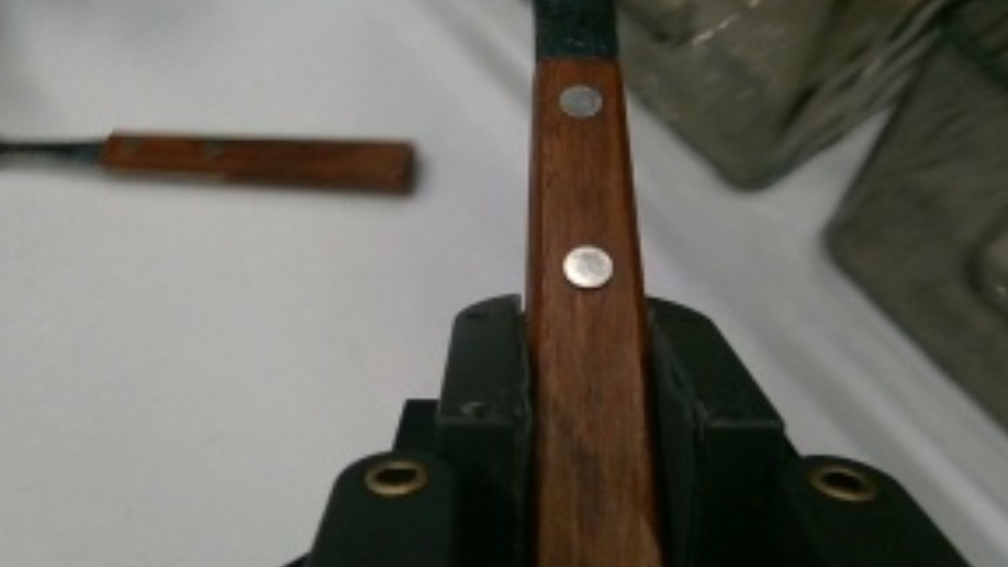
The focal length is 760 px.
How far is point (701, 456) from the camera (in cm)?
7.1
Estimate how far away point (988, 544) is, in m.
0.169
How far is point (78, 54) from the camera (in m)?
0.268
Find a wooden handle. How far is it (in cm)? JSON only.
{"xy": [348, 166], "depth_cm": 22.2}
